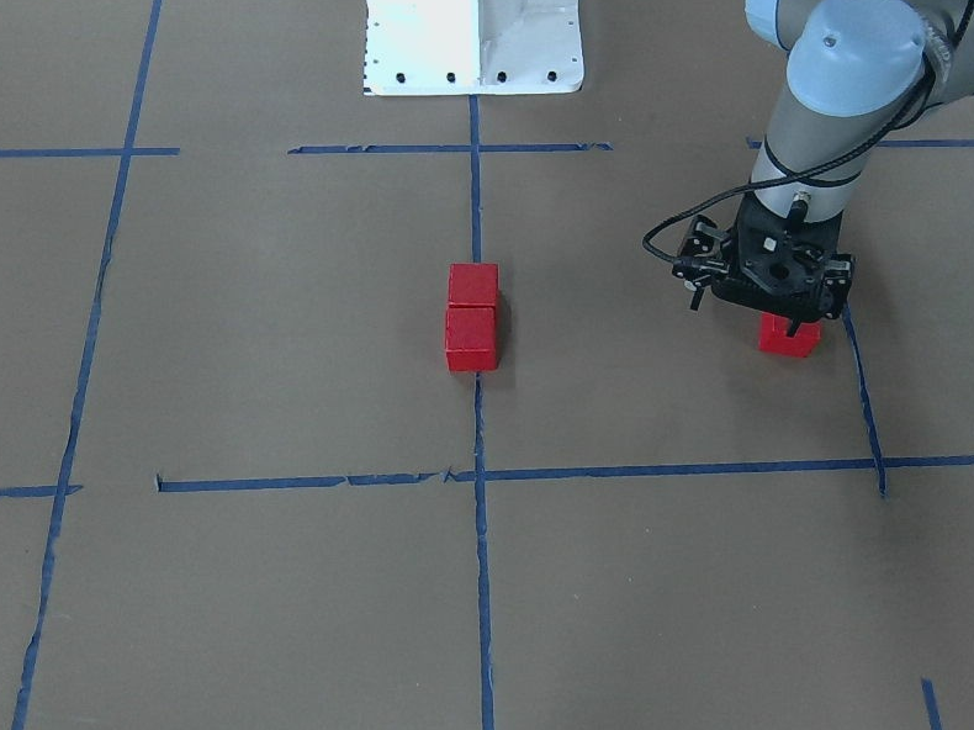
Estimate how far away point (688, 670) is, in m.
0.77
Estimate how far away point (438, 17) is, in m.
1.03
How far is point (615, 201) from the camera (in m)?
0.98
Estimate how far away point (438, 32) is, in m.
1.04
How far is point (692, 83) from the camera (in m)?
1.06
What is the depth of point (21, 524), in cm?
79.9
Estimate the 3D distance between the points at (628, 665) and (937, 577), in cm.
31.1
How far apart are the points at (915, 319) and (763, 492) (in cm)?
27.3
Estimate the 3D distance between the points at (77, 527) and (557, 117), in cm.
67.8
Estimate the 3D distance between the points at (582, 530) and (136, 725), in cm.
42.5
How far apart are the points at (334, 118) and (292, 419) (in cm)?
38.1
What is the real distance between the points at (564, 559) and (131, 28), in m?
0.83
